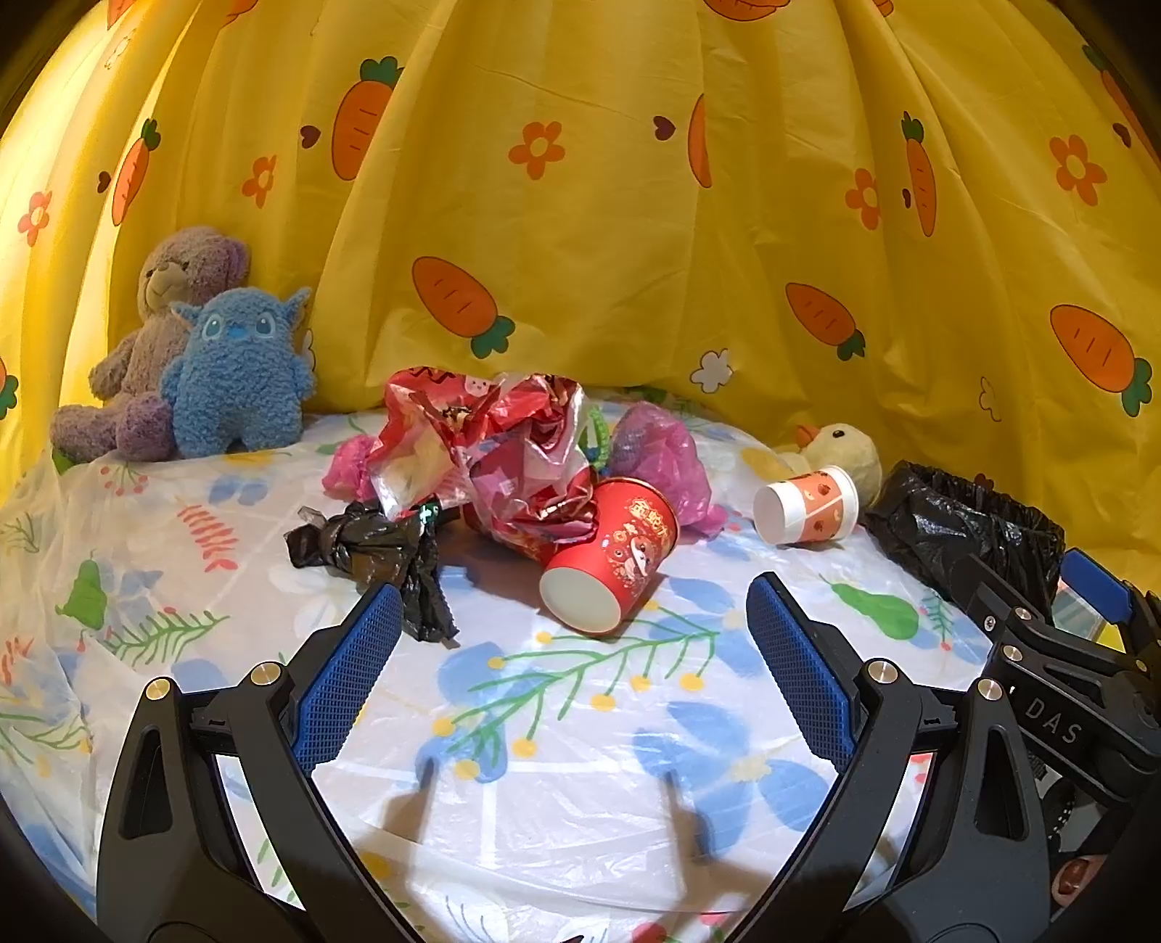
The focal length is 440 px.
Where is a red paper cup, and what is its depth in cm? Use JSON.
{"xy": [594, 581], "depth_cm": 22.6}
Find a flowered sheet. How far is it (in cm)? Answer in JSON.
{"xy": [550, 823], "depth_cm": 13.5}
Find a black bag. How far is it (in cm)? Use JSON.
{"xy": [929, 519], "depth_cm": 29.7}
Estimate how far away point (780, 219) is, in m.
0.53
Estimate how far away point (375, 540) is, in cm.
24.5
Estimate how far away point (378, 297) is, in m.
0.45
